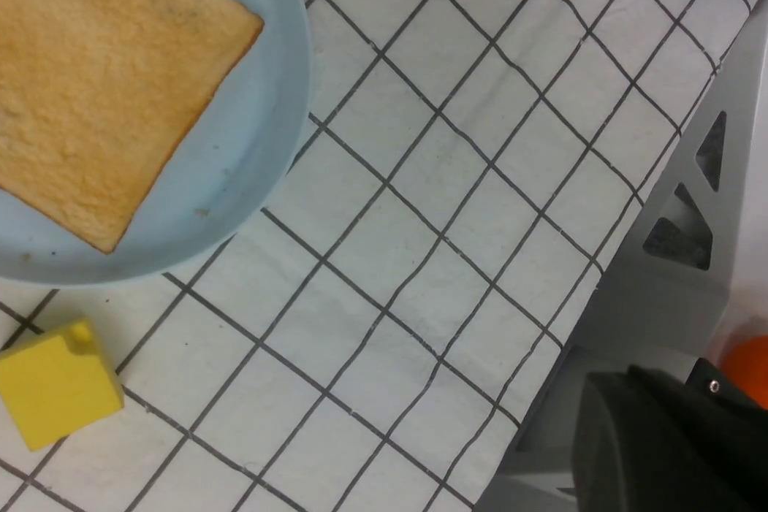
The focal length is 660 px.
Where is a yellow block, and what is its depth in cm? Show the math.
Pixel: (53, 385)
Endpoints: (35, 337), (81, 428)
Apparent span = √((81 − 35)² + (428 − 337)²) = 102 px
Physical span ≈ 3.9 cm
Depth = focal length × physical span ÷ apparent span = 660 × 3.9 ÷ 102 = 25.2 cm
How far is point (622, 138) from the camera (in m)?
0.375
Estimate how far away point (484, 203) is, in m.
0.344
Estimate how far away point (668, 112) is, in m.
0.387
